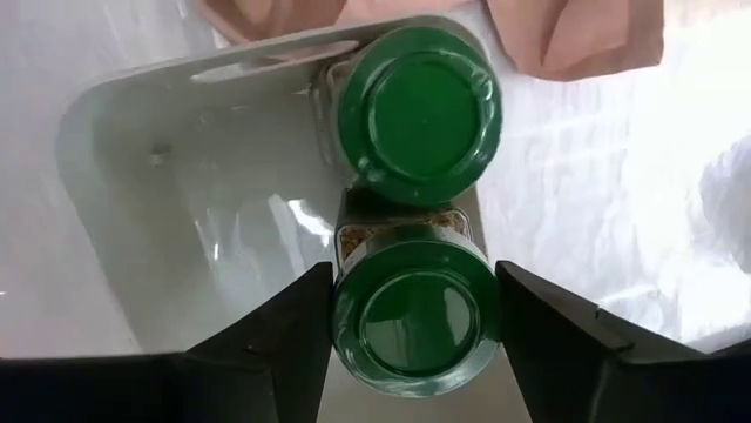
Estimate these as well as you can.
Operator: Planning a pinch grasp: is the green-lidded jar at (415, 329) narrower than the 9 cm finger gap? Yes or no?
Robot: Yes.
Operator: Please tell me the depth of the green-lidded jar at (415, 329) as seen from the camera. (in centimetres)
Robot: 9.4
